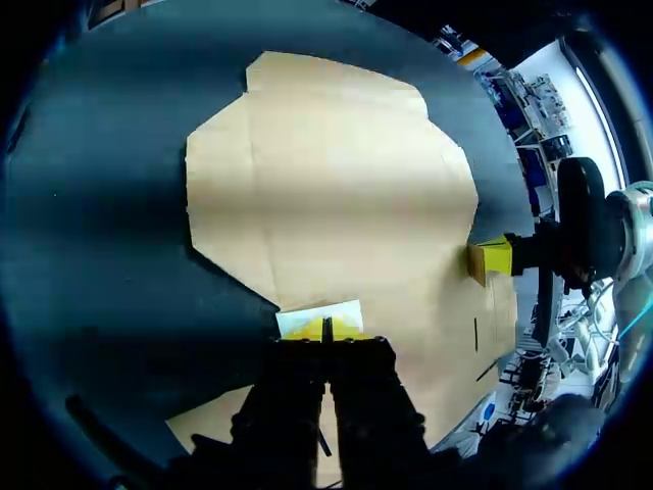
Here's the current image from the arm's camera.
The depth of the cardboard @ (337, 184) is 5.1 inches.
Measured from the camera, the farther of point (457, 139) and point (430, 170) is point (457, 139).
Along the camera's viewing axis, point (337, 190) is 5.1 inches out.
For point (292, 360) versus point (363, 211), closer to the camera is point (292, 360).
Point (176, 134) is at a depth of 3.6 inches.
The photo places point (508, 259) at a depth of 5.2 inches.
